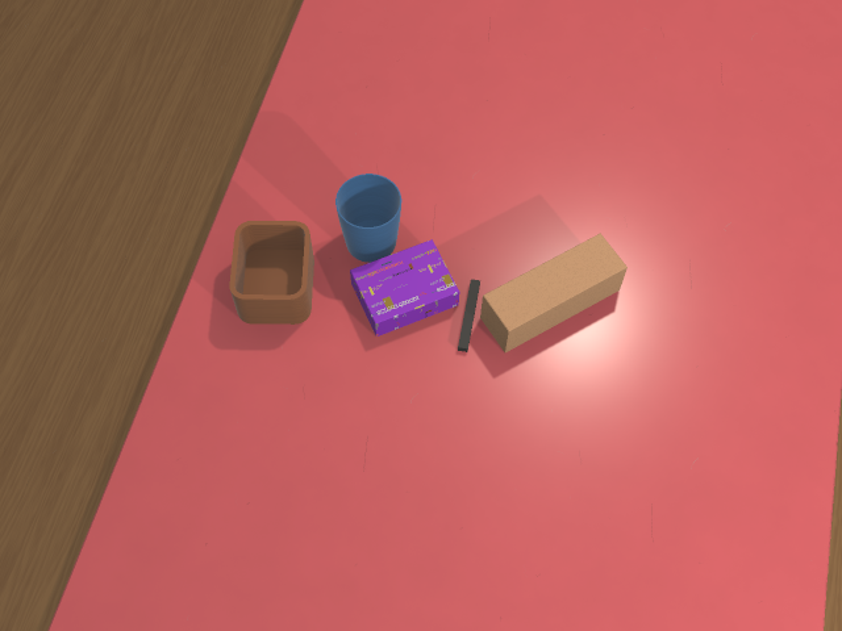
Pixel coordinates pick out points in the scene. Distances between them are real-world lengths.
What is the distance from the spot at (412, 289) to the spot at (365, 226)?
4.3 inches
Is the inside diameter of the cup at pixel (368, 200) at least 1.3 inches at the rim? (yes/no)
Yes
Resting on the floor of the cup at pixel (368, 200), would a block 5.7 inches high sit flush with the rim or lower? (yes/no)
No
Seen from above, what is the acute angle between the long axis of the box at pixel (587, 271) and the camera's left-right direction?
31°
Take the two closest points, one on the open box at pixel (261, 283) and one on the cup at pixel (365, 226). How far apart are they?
1.2 inches
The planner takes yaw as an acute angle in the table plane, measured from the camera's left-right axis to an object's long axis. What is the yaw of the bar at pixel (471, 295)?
79°
